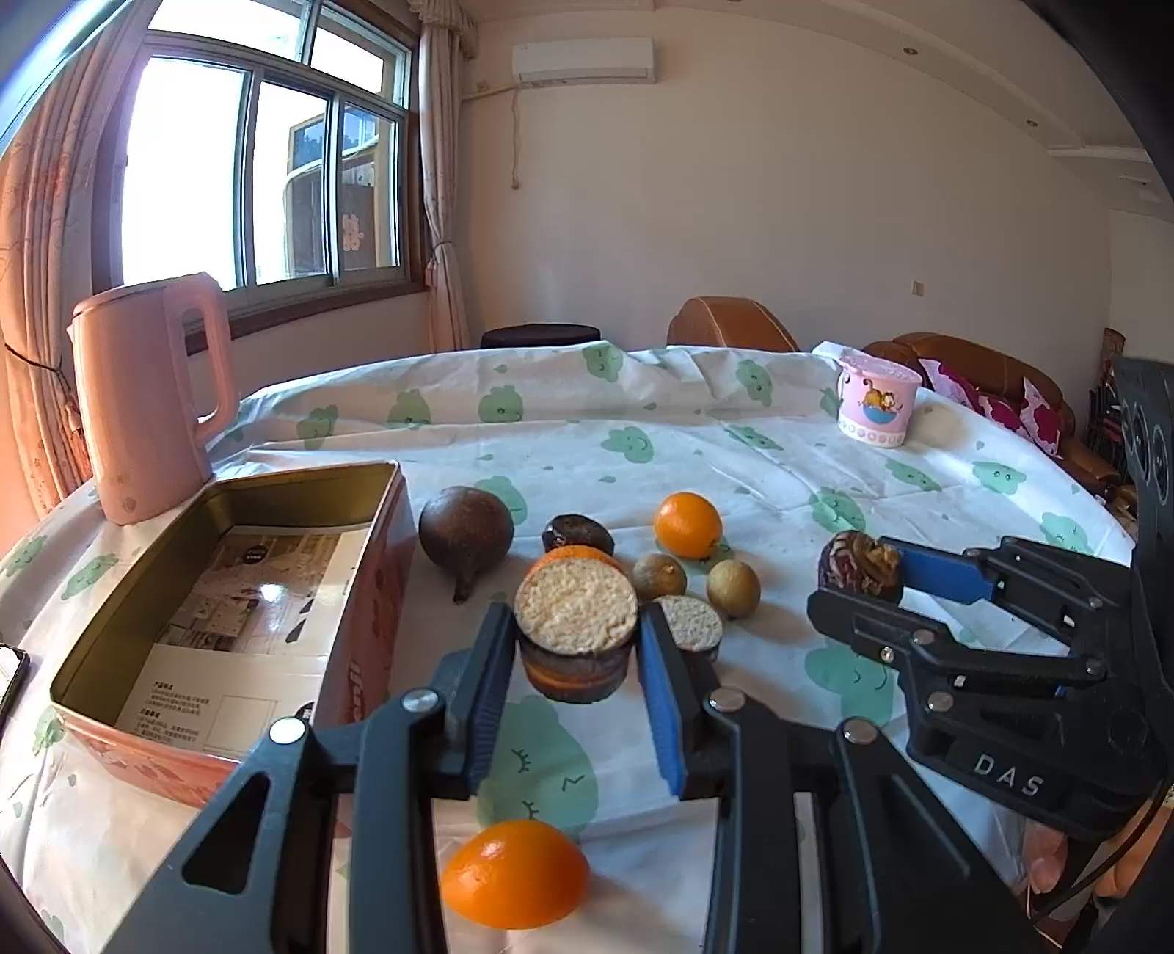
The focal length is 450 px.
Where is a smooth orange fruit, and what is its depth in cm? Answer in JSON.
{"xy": [687, 525], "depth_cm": 23.5}
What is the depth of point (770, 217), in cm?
199.7
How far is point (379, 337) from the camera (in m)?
1.795
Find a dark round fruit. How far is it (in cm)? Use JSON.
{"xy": [569, 528], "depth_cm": 23.2}
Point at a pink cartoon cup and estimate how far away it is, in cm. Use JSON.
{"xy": [878, 392], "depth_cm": 38.5}
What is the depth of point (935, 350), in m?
1.890
